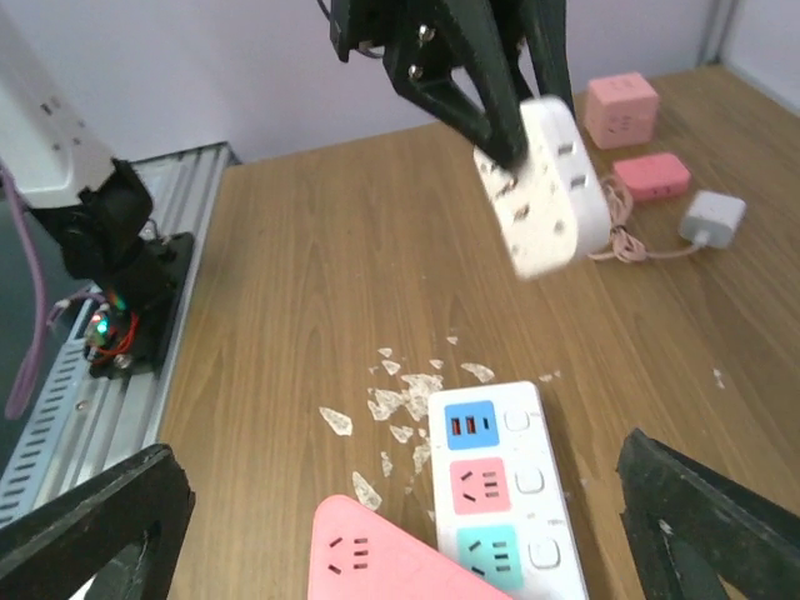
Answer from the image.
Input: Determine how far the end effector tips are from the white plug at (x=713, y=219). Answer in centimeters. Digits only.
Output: 44.5
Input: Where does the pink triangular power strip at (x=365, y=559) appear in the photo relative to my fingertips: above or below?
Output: below
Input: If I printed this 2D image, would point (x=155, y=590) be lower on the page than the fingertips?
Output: yes
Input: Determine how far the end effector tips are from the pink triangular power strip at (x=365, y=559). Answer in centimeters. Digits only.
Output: 19.5
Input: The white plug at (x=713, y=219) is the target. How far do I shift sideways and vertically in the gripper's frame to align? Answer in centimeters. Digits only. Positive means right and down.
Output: 27.5, 5.2
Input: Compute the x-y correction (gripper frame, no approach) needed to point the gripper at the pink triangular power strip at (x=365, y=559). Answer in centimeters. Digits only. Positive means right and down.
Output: -2.0, 16.6
